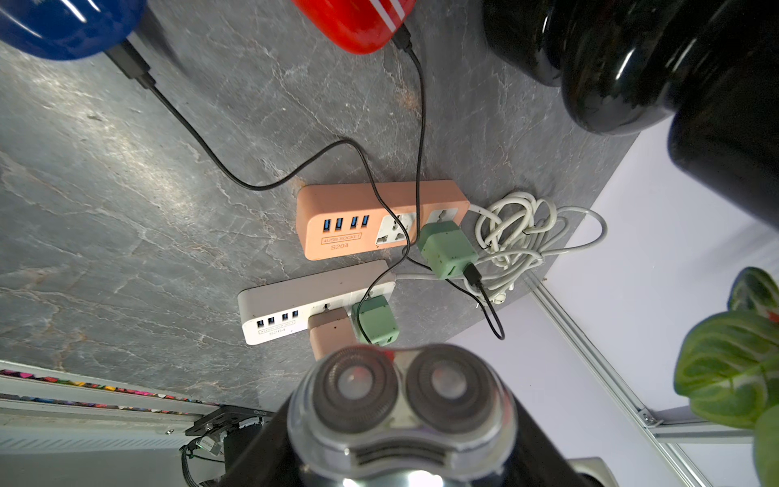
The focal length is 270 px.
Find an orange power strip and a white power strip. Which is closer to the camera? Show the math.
Orange power strip: at (345, 222), depth ≈ 20.9 cm
White power strip: at (277, 308), depth ≈ 25.6 cm
Compare the depths: 20.9 < 25.6
Closer: orange power strip
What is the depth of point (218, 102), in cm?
14.8
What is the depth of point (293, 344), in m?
0.381
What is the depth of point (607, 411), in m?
0.694
